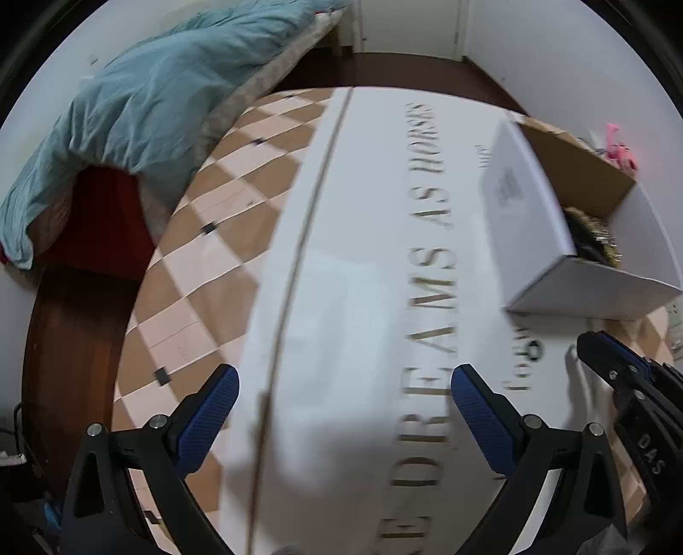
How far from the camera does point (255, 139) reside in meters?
0.24

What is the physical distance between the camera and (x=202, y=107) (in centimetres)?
24.5

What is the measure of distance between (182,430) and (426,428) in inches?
4.63

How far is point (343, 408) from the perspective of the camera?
0.431ft

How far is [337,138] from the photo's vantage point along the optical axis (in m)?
0.23

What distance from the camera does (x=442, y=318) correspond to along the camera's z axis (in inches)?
5.84

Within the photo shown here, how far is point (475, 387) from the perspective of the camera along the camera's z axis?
0.09 meters

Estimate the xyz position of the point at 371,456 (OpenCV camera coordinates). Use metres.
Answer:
(0.015, 0.089, 0.119)

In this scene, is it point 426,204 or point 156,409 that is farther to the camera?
point 426,204

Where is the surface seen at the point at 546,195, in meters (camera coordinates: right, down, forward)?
(0.102, -0.047, 0.096)

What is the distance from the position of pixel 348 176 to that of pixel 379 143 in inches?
2.27

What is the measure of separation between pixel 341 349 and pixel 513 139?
0.560 ft

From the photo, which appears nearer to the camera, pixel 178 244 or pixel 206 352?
pixel 206 352

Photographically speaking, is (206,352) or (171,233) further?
(171,233)

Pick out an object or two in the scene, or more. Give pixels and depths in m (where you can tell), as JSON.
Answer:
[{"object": "pale blue blanket", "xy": [141, 107]}, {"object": "white mat", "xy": [363, 278], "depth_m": 0.162}, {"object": "tan-and-pink checkered cover", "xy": [222, 239], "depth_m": 0.184}, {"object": "box", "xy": [525, 222], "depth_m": 0.117}]

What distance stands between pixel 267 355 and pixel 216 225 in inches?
4.61

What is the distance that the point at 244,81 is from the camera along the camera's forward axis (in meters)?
0.34

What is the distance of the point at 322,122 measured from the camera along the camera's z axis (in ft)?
0.80
